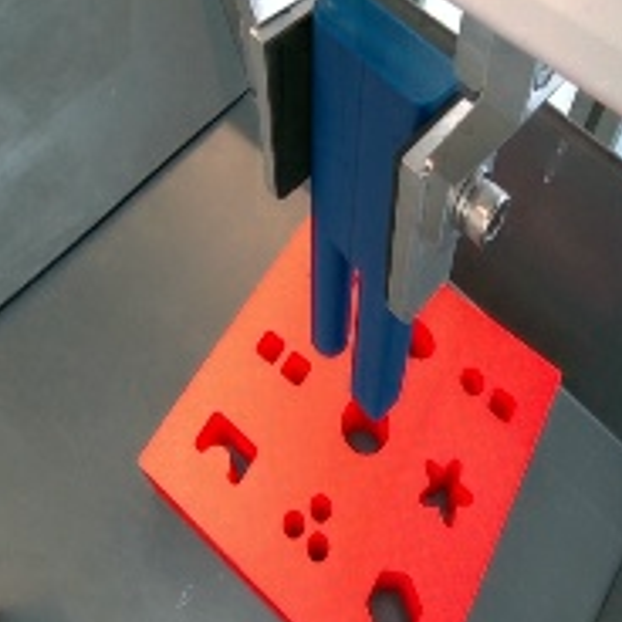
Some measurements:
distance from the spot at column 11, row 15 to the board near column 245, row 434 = 36 centimeters
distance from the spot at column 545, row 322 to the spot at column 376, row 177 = 36 centimeters
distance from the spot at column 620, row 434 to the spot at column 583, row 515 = 7 centimeters
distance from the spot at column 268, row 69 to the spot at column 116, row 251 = 42 centimeters
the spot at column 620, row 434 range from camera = 43 centimeters
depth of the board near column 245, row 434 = 38 centimeters
